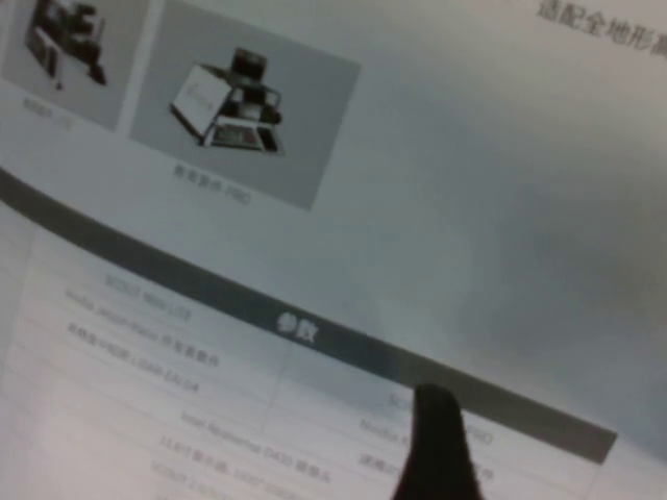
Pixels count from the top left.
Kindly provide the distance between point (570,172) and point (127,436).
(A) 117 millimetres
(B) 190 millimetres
(A)
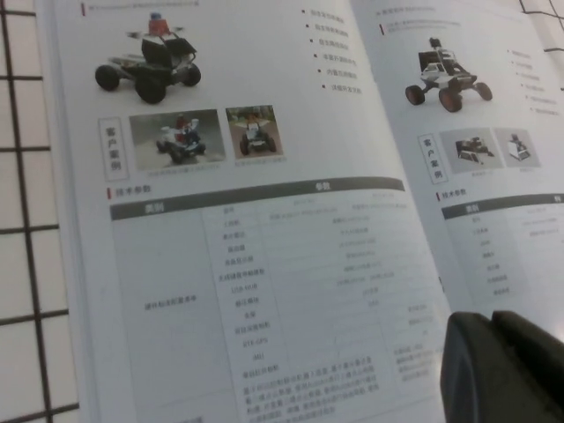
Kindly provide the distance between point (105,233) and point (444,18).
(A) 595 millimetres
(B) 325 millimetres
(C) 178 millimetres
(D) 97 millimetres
(B)
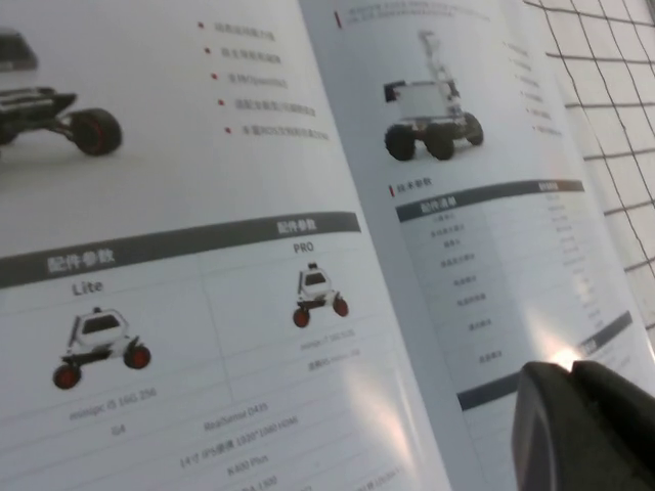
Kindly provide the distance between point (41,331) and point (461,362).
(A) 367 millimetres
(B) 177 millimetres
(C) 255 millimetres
(B)
